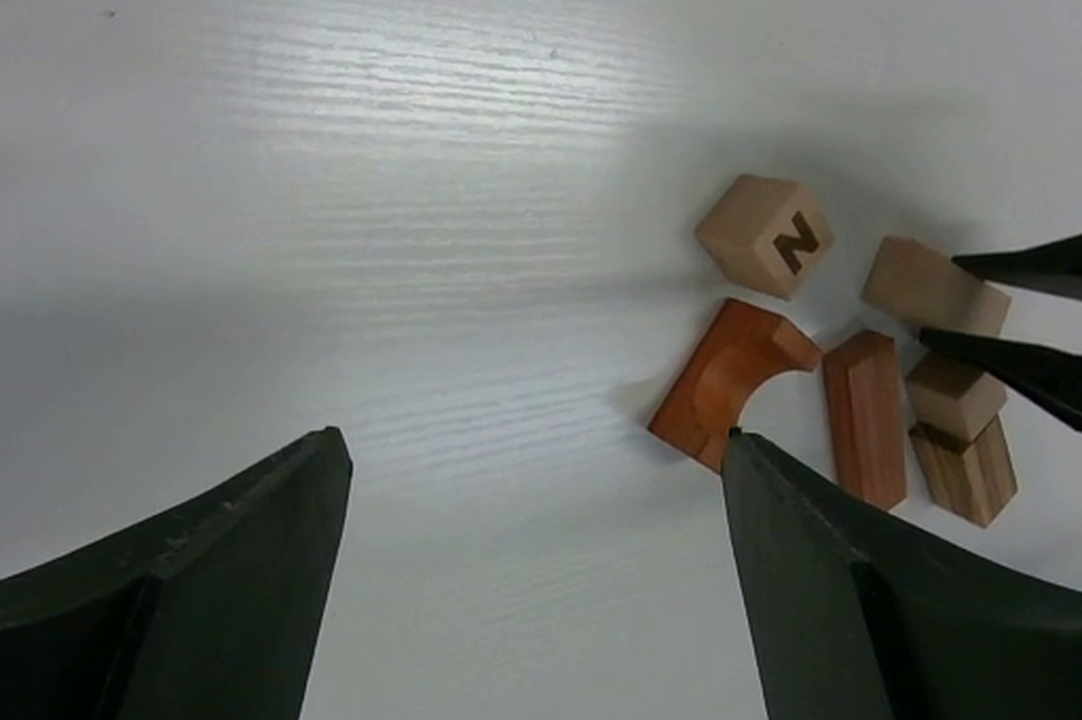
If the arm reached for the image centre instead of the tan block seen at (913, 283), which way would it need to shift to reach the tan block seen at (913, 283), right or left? right
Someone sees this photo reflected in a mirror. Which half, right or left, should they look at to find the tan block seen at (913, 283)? left
